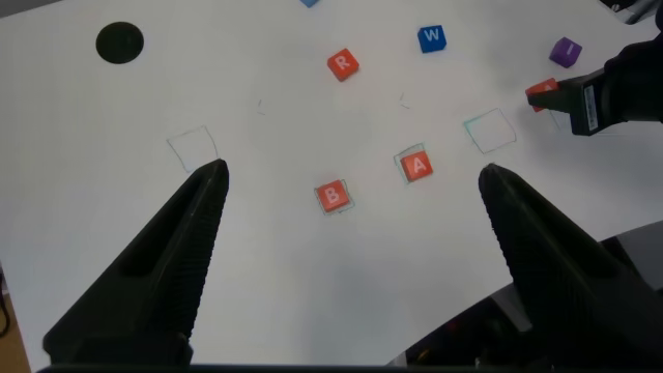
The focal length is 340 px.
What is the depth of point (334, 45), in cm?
44.6
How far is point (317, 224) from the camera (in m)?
0.407
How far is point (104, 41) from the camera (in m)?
0.423
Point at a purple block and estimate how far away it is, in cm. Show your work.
Position in the image: (565, 55)
Opposite edges: (554, 46), (577, 58)
Size in the image = √((577 − 554)² + (58 − 46)²) = 26 px
True size ≈ 3.5 cm
Depth = focal length × true size ÷ size in the image = 340 × 3.5 ÷ 26 = 45.8 cm
